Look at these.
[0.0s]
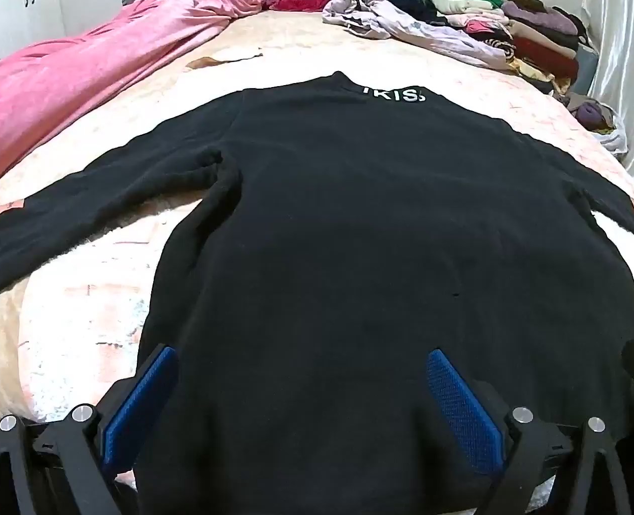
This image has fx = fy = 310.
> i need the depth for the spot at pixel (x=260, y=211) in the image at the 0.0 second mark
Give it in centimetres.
20.1 cm
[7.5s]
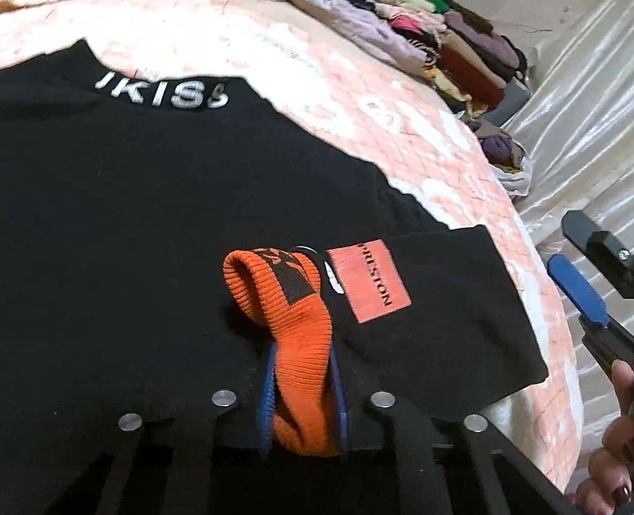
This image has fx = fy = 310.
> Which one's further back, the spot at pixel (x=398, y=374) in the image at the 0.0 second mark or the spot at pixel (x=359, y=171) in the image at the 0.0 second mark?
The spot at pixel (x=359, y=171) in the image at the 0.0 second mark
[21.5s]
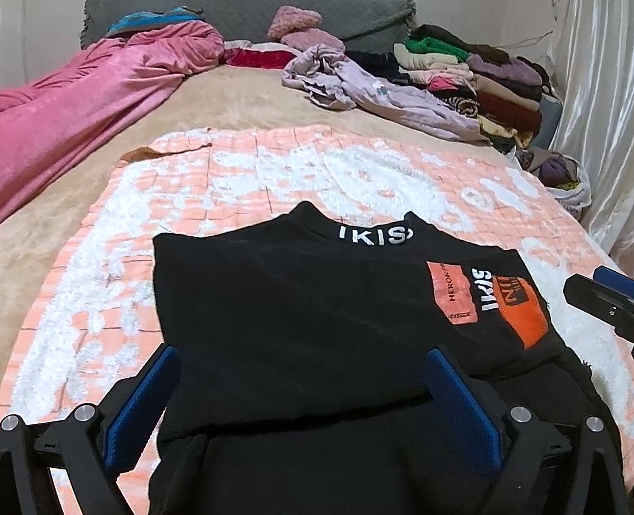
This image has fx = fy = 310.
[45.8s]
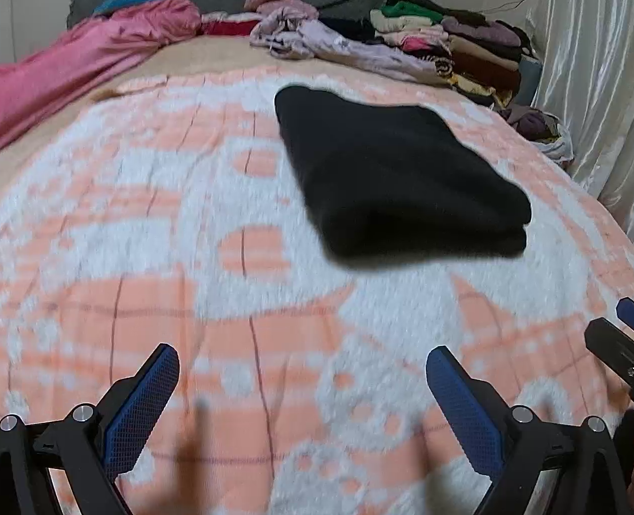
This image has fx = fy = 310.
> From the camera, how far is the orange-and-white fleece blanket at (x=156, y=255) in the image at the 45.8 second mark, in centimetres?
18.1 cm
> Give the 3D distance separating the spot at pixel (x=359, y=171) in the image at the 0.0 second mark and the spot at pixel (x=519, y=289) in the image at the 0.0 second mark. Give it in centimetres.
15.5 cm
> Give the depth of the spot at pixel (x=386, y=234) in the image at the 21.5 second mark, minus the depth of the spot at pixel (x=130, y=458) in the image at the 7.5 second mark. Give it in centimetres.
27.0 cm
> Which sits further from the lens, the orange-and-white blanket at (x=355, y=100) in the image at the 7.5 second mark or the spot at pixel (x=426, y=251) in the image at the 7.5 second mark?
The orange-and-white blanket at (x=355, y=100) in the image at the 7.5 second mark
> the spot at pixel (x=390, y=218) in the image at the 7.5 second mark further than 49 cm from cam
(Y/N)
N
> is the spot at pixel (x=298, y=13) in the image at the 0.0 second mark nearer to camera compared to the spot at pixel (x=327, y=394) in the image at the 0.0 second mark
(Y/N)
N
